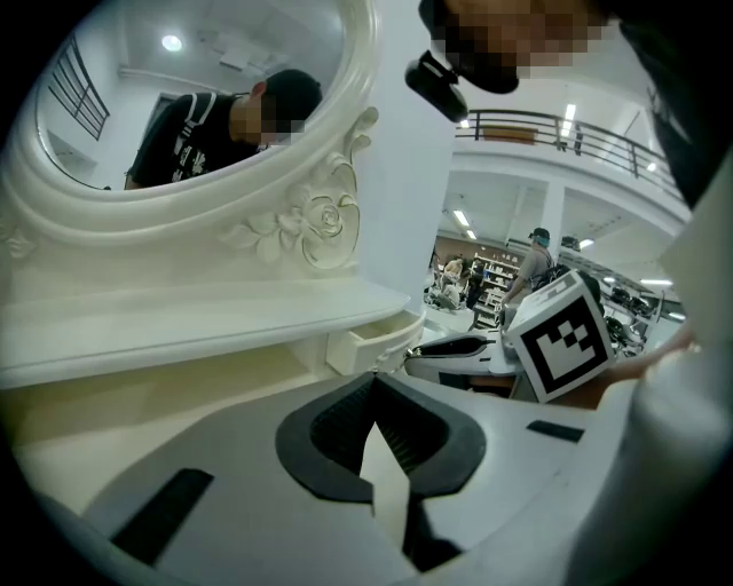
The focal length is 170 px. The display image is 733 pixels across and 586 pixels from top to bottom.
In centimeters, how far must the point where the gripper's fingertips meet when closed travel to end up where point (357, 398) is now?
3.2

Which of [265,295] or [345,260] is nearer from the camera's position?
[265,295]

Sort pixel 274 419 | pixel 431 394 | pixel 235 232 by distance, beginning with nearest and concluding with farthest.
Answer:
pixel 274 419
pixel 431 394
pixel 235 232

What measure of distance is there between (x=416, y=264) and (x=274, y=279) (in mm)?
523

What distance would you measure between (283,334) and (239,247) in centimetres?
12.7

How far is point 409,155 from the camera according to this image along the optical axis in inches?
14.84

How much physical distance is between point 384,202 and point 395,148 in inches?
5.29

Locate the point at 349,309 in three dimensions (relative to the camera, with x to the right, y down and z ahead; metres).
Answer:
(-0.021, 0.019, 0.182)

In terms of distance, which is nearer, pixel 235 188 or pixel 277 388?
pixel 235 188

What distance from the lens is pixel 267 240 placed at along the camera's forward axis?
189 millimetres

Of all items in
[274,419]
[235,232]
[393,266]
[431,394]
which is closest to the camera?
[274,419]

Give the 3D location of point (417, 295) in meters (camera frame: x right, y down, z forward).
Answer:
(0.213, 0.018, 0.746)

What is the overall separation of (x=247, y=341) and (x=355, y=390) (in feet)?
0.25

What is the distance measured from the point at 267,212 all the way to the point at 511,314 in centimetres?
29.3

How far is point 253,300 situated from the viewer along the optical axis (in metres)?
0.15

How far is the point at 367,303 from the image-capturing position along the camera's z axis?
212 millimetres

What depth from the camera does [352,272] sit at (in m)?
0.33

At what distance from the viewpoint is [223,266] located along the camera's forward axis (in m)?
0.16

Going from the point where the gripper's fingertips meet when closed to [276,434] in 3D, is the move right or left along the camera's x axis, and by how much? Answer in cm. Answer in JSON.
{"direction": "left", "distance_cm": 4.0}

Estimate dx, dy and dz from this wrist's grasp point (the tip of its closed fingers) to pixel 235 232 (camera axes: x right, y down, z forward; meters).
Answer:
(-0.155, -0.118, 0.047)

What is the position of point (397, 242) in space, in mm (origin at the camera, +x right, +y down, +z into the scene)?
(81, -140, 471)

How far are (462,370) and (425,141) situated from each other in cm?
61.5

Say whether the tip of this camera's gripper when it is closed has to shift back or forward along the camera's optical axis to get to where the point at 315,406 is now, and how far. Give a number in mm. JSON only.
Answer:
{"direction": "back", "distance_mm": 46}

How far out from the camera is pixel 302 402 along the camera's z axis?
6.7cm

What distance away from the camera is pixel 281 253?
0.683 feet

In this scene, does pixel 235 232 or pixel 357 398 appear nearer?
pixel 357 398

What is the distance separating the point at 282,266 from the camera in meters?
0.22
